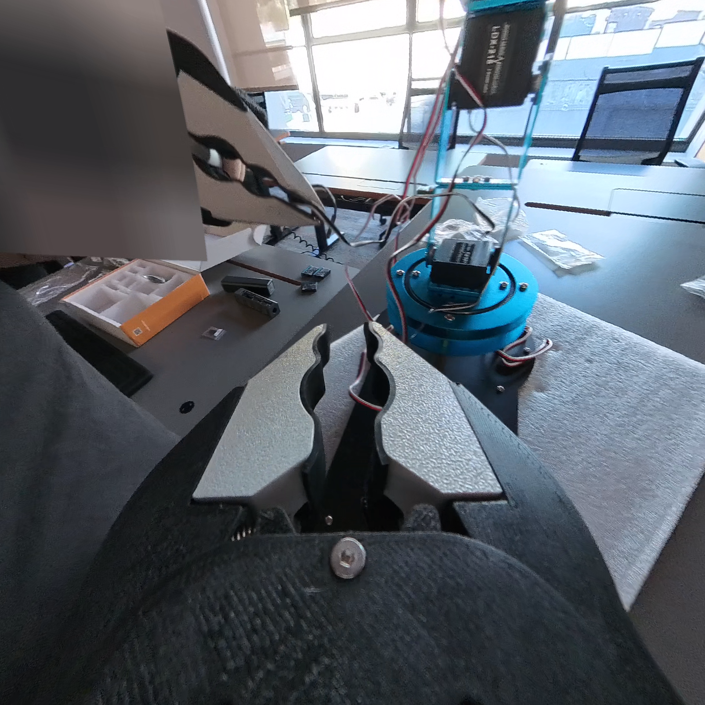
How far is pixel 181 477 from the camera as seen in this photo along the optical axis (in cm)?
6.7

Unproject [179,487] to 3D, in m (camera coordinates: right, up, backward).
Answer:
(-0.038, -0.030, -0.065)

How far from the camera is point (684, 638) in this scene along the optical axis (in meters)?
0.15

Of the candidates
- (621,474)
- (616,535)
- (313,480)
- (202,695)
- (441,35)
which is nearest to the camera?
(202,695)

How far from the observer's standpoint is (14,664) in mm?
143

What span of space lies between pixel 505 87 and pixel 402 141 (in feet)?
8.79

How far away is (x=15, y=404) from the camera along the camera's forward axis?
0.17 metres

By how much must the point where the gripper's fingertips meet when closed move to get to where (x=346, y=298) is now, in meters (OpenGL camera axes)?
(-0.007, 0.056, -0.227)

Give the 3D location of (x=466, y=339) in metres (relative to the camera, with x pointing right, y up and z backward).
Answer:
(0.085, 0.009, -0.219)

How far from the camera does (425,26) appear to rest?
2.70 metres

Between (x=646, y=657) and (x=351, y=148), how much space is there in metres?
2.70

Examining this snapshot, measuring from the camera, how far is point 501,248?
21.5cm

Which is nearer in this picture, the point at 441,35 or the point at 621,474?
the point at 621,474

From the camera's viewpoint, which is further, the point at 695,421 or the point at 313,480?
the point at 695,421

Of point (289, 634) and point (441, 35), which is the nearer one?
point (289, 634)

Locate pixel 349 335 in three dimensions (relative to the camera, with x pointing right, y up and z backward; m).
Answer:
(-0.003, 0.019, -0.328)

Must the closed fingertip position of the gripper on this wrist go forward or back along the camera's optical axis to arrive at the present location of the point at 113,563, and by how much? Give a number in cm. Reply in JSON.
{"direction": "back", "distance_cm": 10.0}

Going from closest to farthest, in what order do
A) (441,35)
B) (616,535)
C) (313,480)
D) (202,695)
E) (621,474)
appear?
(202,695) → (313,480) → (616,535) → (621,474) → (441,35)

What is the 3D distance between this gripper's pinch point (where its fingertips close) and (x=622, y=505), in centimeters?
21.7

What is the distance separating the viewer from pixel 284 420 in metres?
0.08

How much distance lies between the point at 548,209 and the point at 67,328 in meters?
1.34

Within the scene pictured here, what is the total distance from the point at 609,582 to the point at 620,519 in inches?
7.93

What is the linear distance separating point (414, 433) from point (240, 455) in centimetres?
4.4

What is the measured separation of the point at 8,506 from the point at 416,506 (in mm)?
216

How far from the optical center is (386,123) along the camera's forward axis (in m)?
3.44

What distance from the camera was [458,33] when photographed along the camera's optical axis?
252.5 centimetres

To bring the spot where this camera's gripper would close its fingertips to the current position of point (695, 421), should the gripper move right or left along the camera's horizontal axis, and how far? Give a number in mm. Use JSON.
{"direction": "right", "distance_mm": 264}
